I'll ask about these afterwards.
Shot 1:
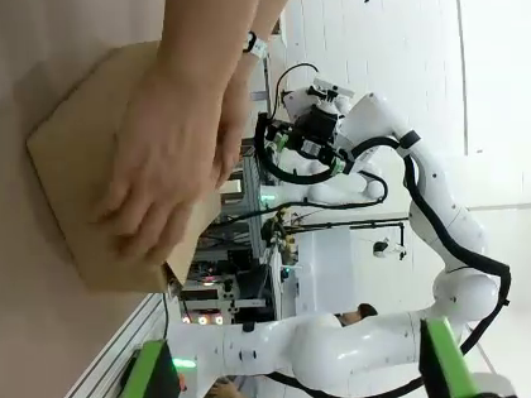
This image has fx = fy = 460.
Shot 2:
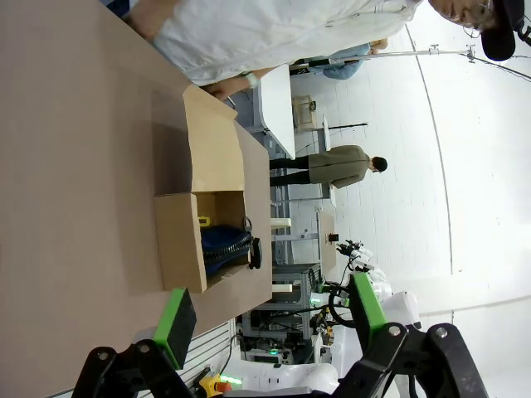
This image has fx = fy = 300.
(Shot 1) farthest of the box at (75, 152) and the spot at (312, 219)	The spot at (312, 219)
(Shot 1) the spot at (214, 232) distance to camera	9 ft
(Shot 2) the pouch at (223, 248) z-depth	2 ft
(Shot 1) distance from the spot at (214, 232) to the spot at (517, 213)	11 ft
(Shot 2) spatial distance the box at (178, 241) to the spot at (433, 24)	19 ft
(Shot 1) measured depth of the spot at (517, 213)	14 ft
